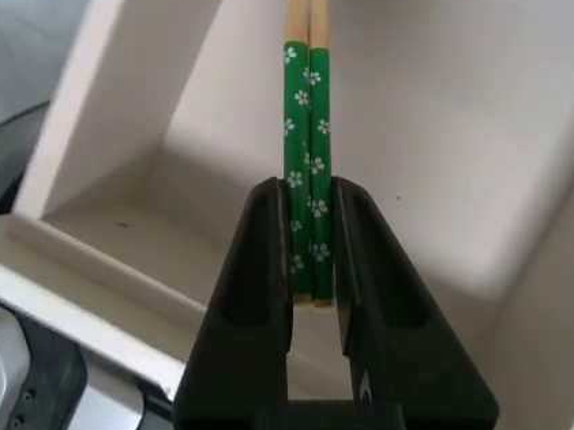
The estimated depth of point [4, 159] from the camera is 54.0 cm.
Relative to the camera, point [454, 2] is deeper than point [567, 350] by 7.7 cm.
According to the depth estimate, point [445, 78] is 35.8 cm from the camera.
